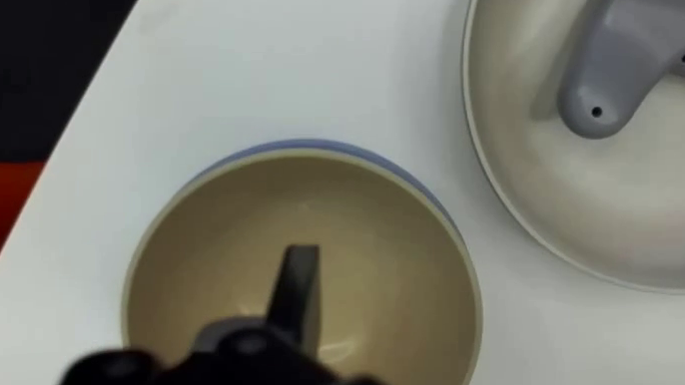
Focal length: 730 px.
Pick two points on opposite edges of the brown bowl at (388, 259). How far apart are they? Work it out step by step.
Actual size ~ 13.9 cm
Edge pixels: (142, 229), (478, 298)
Apparent size = sqrt((478 - 142)**2 + (298 - 229)**2) = 343 px
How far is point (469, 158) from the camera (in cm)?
38.1
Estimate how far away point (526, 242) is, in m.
0.395
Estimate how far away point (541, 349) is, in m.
0.412
